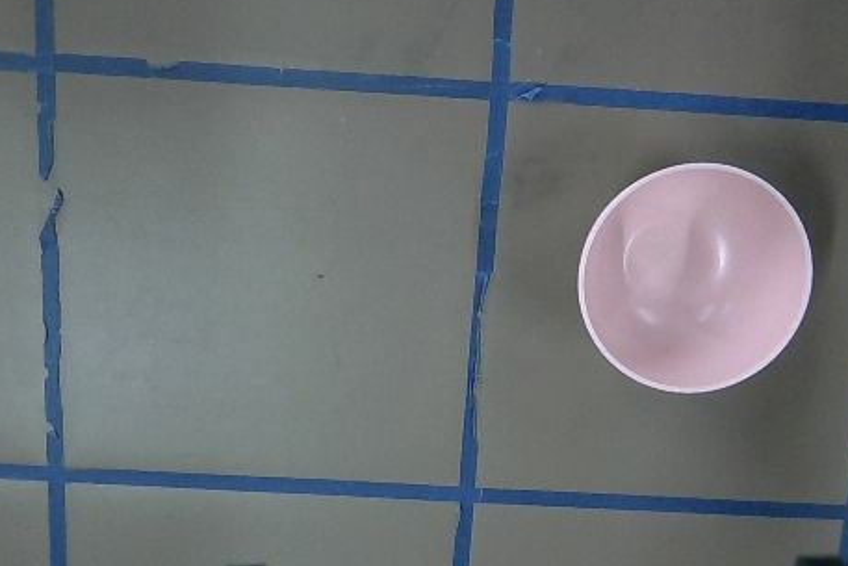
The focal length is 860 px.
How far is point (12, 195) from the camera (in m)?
0.47
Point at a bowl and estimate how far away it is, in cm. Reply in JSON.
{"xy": [694, 270], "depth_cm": 48.6}
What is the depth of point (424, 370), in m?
0.50
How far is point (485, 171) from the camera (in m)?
0.48
